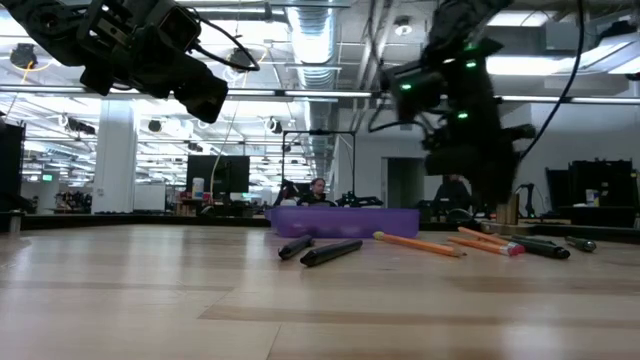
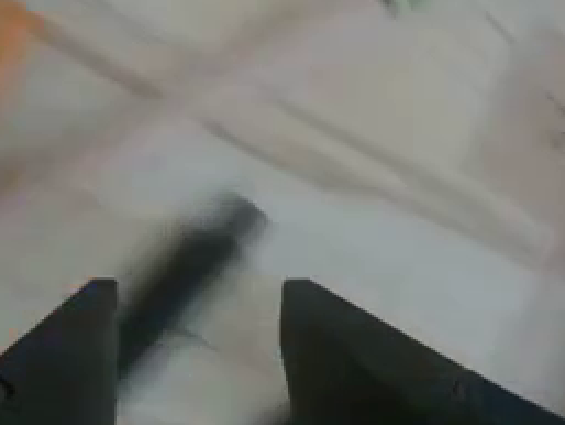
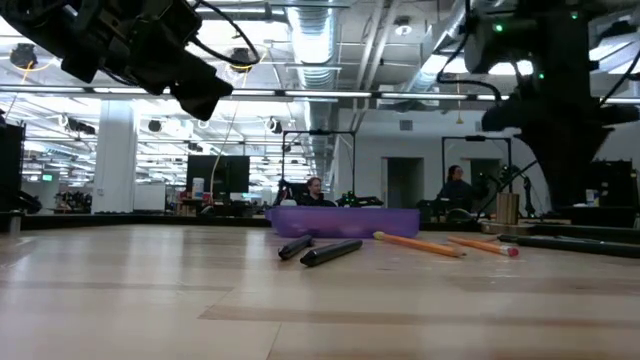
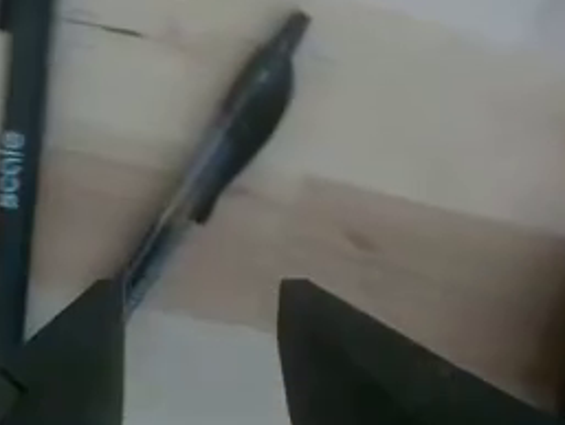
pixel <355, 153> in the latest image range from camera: 18.8 cm
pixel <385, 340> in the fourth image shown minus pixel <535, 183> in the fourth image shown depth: -11.7 cm
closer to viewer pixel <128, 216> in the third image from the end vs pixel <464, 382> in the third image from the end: pixel <464, 382> in the third image from the end
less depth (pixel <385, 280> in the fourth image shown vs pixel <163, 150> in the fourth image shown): pixel <163, 150> in the fourth image shown
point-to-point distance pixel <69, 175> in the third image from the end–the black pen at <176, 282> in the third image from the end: 3.6 cm
